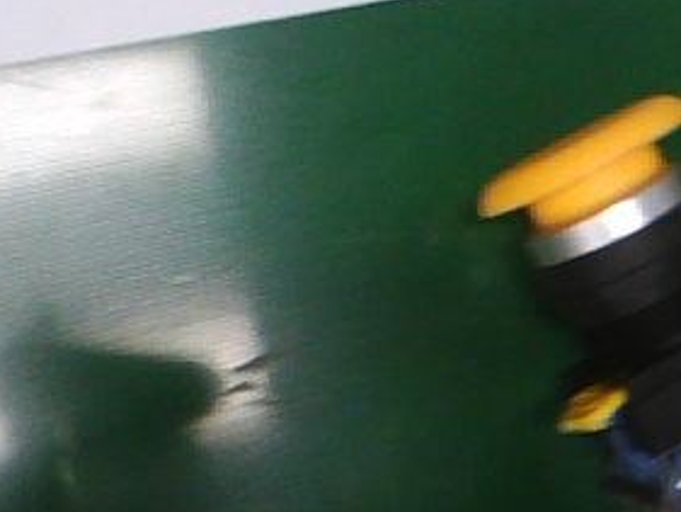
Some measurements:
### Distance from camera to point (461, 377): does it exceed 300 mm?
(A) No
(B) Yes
A

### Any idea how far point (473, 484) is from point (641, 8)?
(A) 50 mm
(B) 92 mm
B

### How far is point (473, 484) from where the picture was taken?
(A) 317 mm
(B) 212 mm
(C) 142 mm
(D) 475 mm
B

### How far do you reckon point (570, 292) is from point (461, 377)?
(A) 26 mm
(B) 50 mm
A

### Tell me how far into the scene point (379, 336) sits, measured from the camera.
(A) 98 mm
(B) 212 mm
B

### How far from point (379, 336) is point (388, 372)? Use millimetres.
7 mm

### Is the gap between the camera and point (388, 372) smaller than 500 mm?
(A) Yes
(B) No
A

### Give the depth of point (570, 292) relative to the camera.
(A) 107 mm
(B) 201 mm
B

